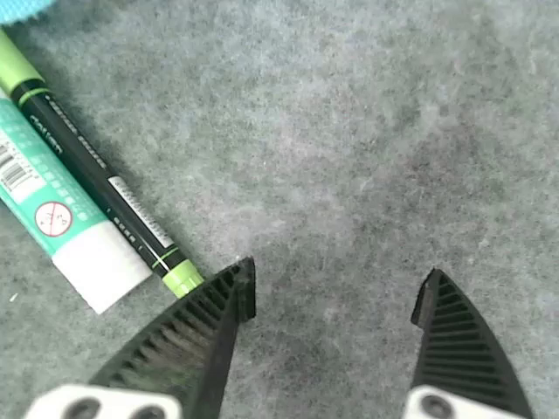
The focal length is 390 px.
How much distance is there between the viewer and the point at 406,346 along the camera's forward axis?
0.563 feet

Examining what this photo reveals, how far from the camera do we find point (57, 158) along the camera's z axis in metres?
0.148

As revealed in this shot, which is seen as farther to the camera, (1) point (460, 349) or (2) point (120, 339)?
(2) point (120, 339)

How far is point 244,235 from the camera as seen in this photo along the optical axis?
0.165 meters

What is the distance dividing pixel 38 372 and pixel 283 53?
0.528 feet

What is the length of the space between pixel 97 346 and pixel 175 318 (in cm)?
7.2

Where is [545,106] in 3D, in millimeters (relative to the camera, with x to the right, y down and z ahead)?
(120, -48, 184)

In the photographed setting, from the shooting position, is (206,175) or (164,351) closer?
(164,351)

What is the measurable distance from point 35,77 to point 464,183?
181mm

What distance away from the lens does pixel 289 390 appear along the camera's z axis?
0.164 metres

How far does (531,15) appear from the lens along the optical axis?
0.185 meters

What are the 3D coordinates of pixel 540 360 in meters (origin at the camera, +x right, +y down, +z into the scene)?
(0.115, 0.068, 0.179)

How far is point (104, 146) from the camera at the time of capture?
0.526 feet

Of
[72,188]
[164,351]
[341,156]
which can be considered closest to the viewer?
[164,351]

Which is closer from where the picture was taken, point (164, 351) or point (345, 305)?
point (164, 351)

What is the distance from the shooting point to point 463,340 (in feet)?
0.319

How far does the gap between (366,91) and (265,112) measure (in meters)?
0.046

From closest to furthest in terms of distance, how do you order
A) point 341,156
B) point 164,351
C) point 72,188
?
1. point 164,351
2. point 72,188
3. point 341,156

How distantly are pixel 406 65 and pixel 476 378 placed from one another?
0.138 m

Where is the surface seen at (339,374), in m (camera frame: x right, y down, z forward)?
(0.022, 0.070, 0.167)

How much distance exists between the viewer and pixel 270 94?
0.558ft

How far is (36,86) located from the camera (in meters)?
0.148

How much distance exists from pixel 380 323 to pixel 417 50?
0.123m
